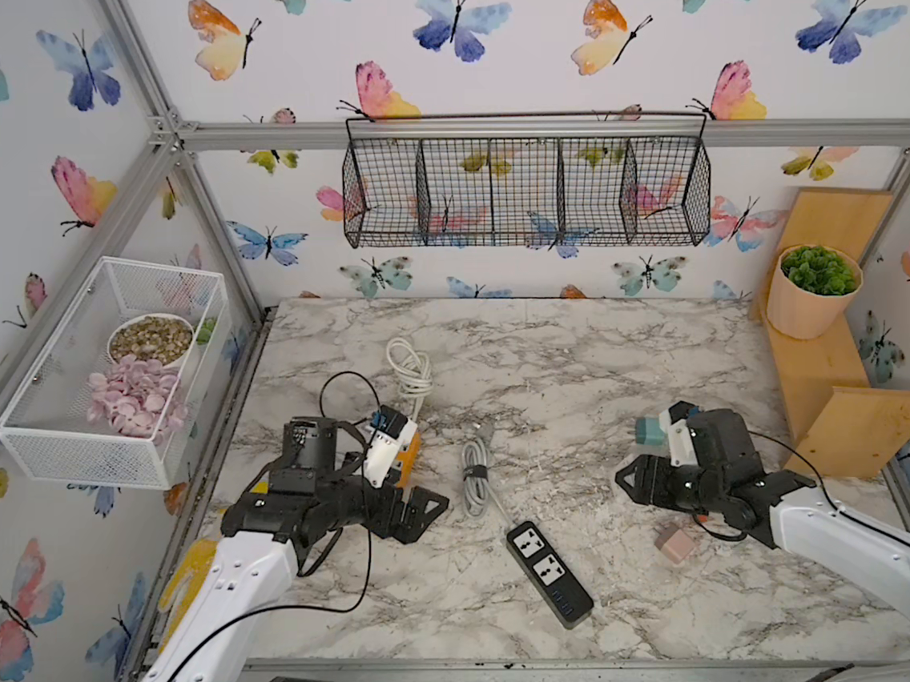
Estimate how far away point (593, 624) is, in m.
0.849
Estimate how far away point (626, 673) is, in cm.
82.8
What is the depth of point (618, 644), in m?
0.833
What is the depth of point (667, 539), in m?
0.905
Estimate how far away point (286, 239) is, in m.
1.146
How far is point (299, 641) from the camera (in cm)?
83.5
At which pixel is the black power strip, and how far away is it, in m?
(550, 577), 0.860 m
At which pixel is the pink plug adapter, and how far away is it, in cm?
(678, 547), 89.9 cm
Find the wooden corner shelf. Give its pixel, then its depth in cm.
(832, 419), 87.0 cm
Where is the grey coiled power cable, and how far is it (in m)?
(479, 492), 0.945 m
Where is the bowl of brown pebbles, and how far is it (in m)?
(168, 340), 0.712 m
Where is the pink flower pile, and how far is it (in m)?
(138, 399), 0.630 m
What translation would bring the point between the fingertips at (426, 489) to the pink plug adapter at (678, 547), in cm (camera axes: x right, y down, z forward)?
36.1, 10.4, 8.9
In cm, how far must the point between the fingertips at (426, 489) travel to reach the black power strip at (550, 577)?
22.3
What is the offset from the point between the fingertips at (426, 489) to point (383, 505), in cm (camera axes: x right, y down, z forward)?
-3.7, -0.1, -9.9
